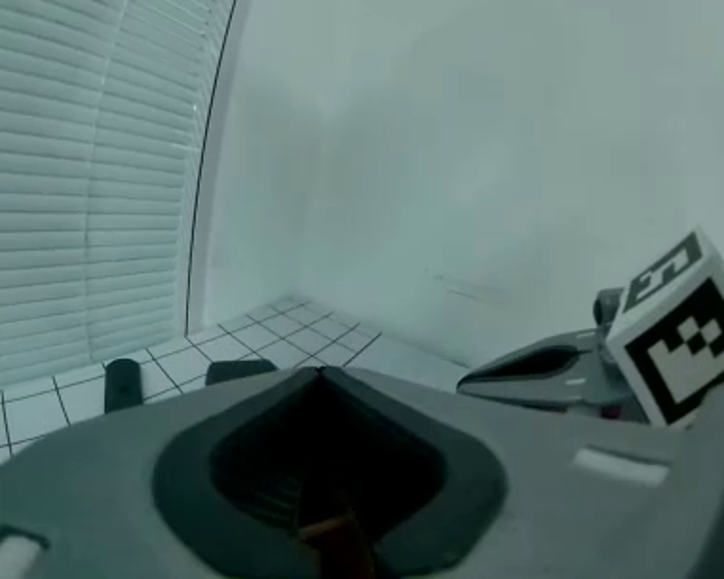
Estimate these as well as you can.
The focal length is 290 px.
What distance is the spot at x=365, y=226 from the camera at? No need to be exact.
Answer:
I'd say 0.60 m.
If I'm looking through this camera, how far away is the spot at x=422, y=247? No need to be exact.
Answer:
The depth is 0.56 m.
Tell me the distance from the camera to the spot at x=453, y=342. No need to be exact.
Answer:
Looks like 0.58 m.
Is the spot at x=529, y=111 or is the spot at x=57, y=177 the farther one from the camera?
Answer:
The more distant is the spot at x=529, y=111.
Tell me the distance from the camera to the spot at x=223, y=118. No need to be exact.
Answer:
The camera is 0.36 m from the spot at x=223, y=118.
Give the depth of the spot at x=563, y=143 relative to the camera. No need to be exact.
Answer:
It's about 0.41 m away.
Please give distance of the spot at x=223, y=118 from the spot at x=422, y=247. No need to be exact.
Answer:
Roughly 0.43 m in a straight line.
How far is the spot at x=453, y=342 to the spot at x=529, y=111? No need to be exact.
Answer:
approx 0.46 m
